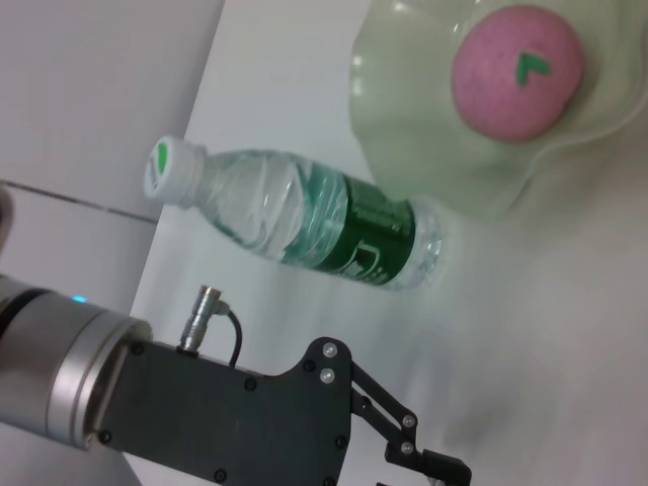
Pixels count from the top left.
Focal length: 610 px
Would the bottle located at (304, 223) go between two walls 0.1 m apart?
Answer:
Yes.
